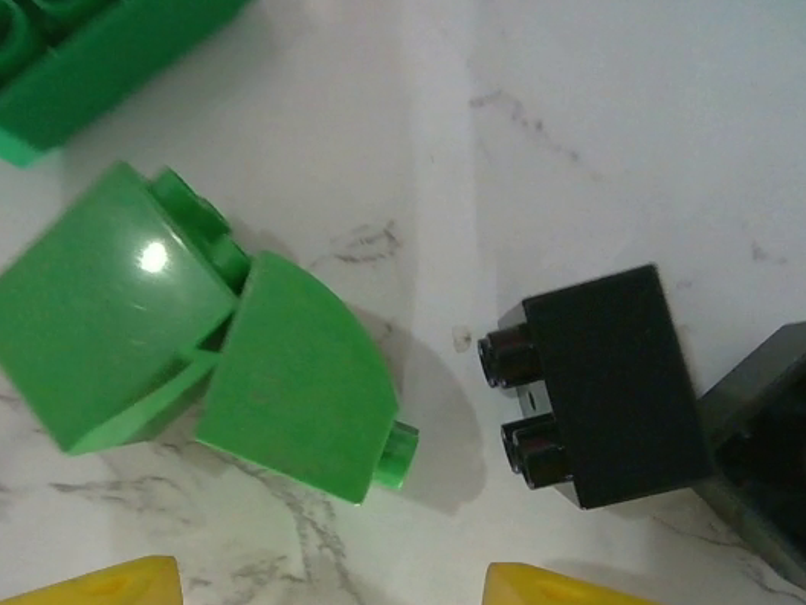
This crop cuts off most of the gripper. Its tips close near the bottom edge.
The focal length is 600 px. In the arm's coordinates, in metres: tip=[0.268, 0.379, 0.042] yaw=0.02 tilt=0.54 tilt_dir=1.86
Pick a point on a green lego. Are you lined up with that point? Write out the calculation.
Green lego: at (104, 323)
Where the gripper would land: (355, 552)
Offset right in the image ≈ -0.035 m
Offset up in the image ≈ 0.042 m
Image right, in the arm's axes = (cos(yaw), sin(yaw)) = (cos(0.02), sin(0.02)) = (1.000, 0.020)
Image up, in the arm's axes = (-sin(yaw), cos(yaw)) = (-0.020, 1.000)
Move = offset right * image right + offset up * image up = -0.035 * (1.000, 0.020) + 0.042 * (-0.020, 1.000) = (-0.036, 0.041) m
Target = tip + move = (0.268, 0.379) + (-0.036, 0.041) = (0.232, 0.420) m
Length of the move = sqrt((-0.036)^2 + 0.041^2) = 0.055 m
Lined up (within 0.02 m)? 0.055 >= 0.02, so no
